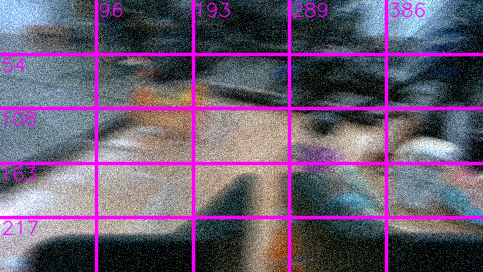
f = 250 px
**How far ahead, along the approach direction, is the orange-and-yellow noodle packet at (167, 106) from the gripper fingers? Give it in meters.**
about 0.325 m

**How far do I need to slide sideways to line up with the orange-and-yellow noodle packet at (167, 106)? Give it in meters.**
left 0.144 m

